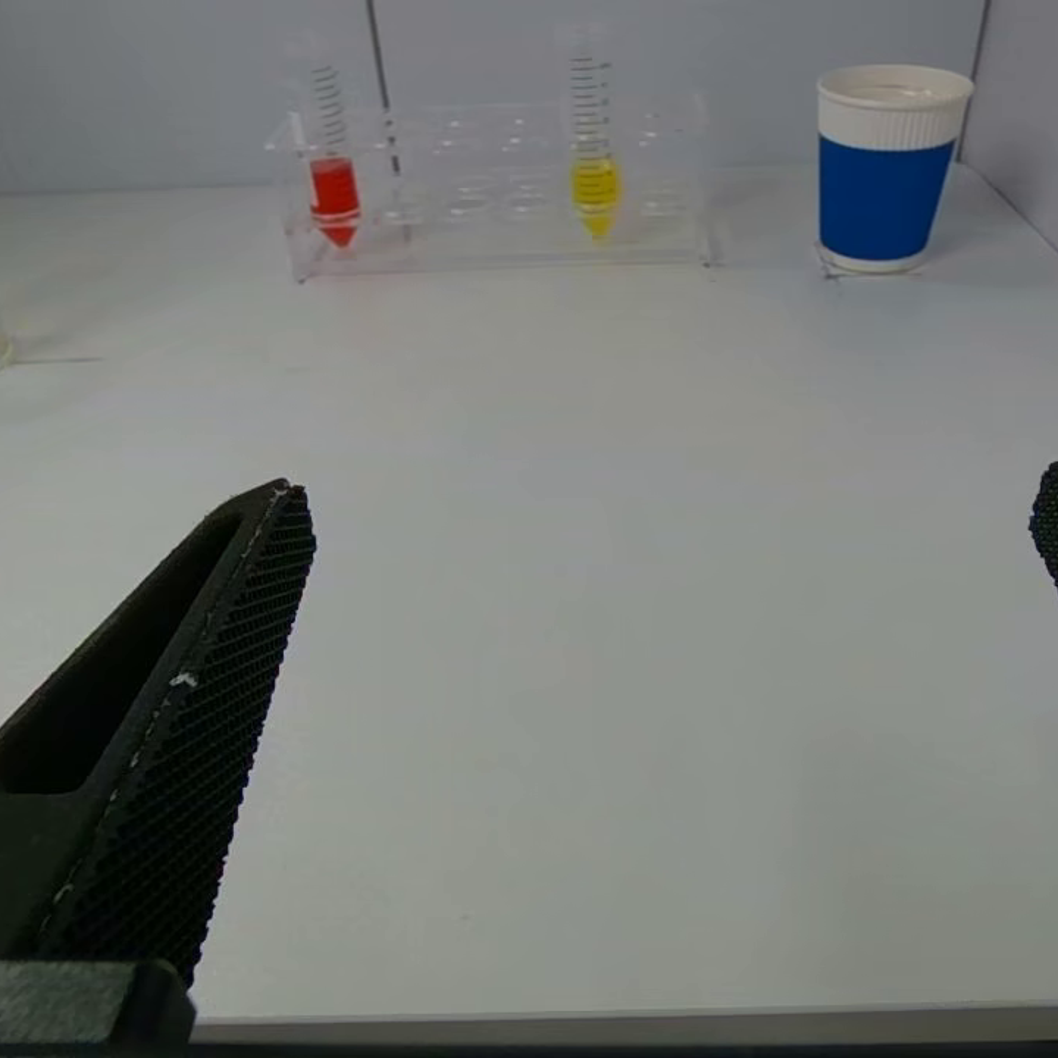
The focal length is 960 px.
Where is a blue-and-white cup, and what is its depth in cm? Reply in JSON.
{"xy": [889, 105], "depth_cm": 45.7}
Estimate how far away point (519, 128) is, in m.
0.66
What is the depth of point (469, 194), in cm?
61.7
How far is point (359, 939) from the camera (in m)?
0.23
